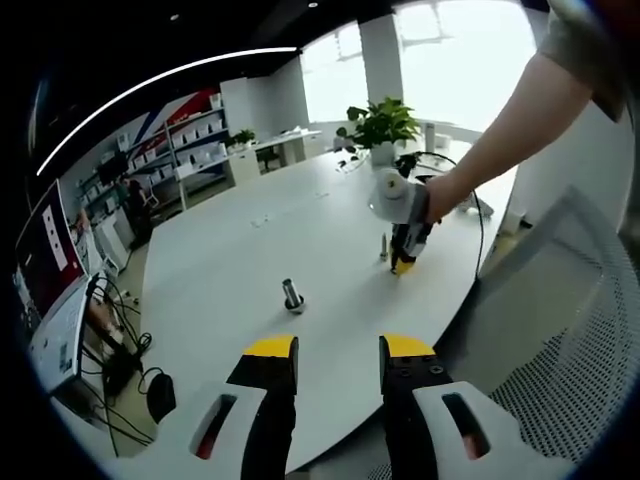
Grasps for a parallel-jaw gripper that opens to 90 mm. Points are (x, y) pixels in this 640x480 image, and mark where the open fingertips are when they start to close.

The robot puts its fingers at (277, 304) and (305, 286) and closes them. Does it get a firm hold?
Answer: Yes

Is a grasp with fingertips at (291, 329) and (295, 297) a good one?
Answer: No

